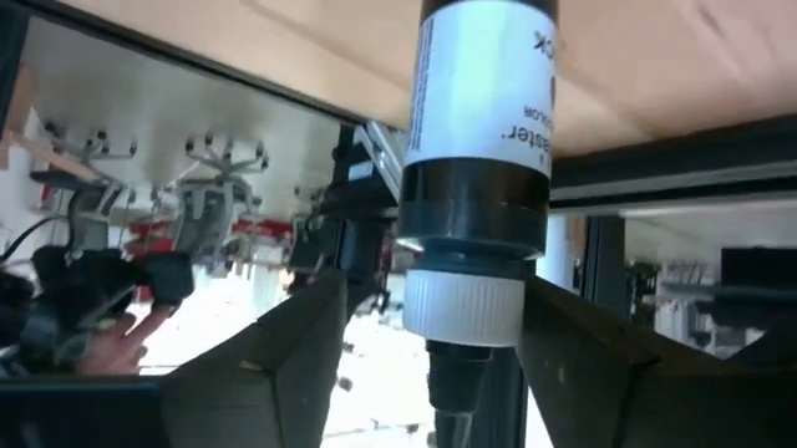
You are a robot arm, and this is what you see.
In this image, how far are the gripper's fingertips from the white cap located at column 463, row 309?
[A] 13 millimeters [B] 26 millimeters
B

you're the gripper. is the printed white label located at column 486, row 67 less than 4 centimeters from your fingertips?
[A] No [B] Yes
A

